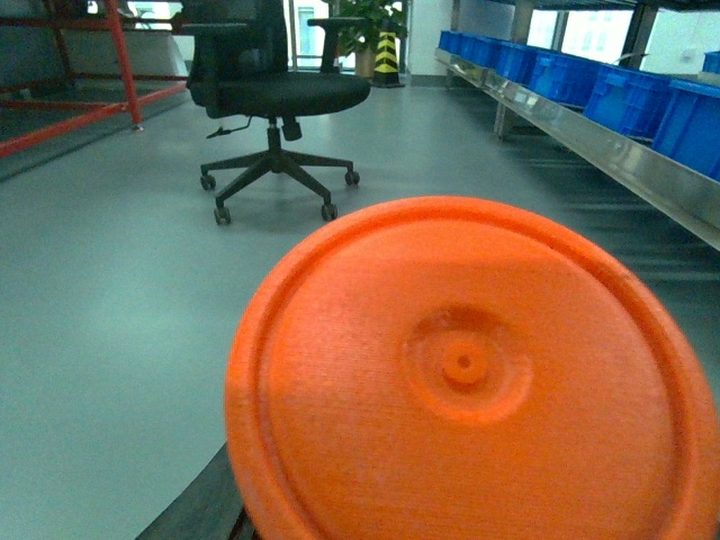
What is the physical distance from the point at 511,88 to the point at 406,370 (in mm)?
2250

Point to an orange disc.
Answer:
[473,384]

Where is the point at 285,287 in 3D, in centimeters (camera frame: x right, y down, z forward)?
(-1.4, 0.1, 7.8)

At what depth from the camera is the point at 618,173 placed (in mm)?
1174

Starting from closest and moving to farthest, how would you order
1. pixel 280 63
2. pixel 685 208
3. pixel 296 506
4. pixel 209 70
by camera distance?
pixel 296 506, pixel 685 208, pixel 209 70, pixel 280 63

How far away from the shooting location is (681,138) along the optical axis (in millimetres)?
1006

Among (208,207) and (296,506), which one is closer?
(296,506)

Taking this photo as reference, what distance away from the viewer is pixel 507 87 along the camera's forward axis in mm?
2098

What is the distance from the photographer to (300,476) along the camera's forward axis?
0.07m

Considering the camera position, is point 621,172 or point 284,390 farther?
point 621,172

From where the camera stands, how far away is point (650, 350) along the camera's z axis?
71 millimetres

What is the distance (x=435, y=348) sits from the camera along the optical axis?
3.00 inches

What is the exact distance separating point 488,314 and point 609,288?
0.066ft

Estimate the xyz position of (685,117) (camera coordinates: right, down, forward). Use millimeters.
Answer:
(704, -360, 995)

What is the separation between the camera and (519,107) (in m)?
1.93

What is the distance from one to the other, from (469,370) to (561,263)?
0.080ft

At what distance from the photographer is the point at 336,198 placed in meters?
1.81
